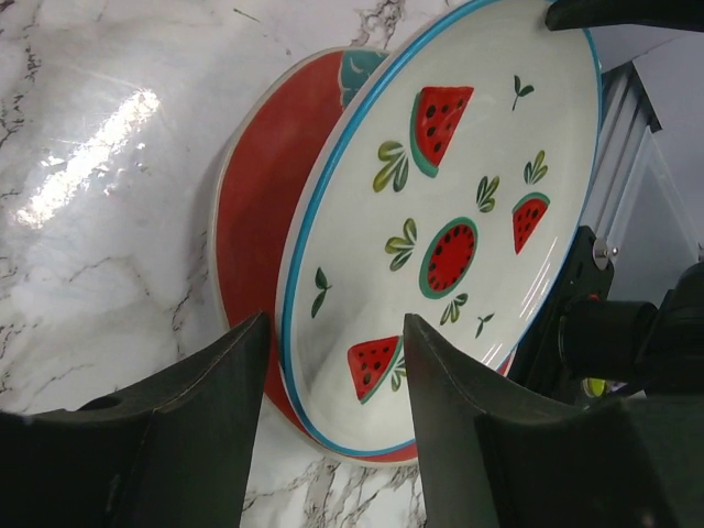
What is the depth value of the spot at pixel 444,326? (in centimeters)
Around 22.8 centimeters
Depth ordering question: the spot at pixel 532,417 in front of the spot at pixel 292,206 relative to the camera?
Yes
From the camera, how far is the spot at pixel 144,149? (in centimeters)
Around 17.8 centimeters
The spot at pixel 688,41 or the spot at pixel 600,329, farther from camera?
The spot at pixel 688,41
How far back from the lens is the spot at pixel 394,331? (in centimeters)
Around 19.5 centimeters
